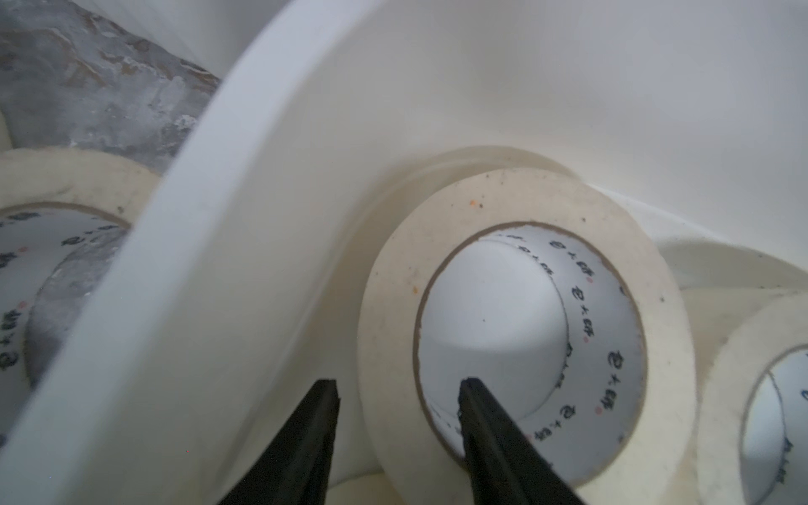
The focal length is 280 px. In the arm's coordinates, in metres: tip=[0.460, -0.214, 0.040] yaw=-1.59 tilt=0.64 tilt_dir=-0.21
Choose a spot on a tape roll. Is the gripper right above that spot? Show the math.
Tape roll: at (627, 337)
Where the gripper would land: (398, 397)
Gap right in the picture: about 0.082 m
Gap up in the picture: about 0.018 m
Picture right, in the arm's axes = (cos(yaw), sin(yaw)) = (cos(-1.59), sin(-1.59)) = (-0.019, -1.000)
Picture up, in the arm's axes = (-sin(yaw), cos(yaw)) = (1.000, -0.019)
Move = gap right * picture right + gap up * picture up = 0.082 * (-0.019, -1.000) + 0.018 * (1.000, -0.019) = (0.016, -0.082) m
Target = tip + move = (0.460, -0.214) + (0.016, -0.082) = (0.476, -0.296) m
Distance to move = sqrt(0.016^2 + (-0.082)^2) = 0.084 m
Lined up (within 0.02 m)? 0.084 >= 0.02, so no
